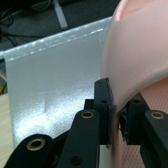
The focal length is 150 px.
Operator: Between the point at [77, 15] and the point at [90, 57], which is nearer the lens?
Robot: point at [90, 57]
Operator: camera to the point at [39, 114] longer than camera to the point at [65, 40]?
Robot: no
Operator: Depth estimate for the point at [133, 111], please. Use cm. Digits only.
Robot: 7.6
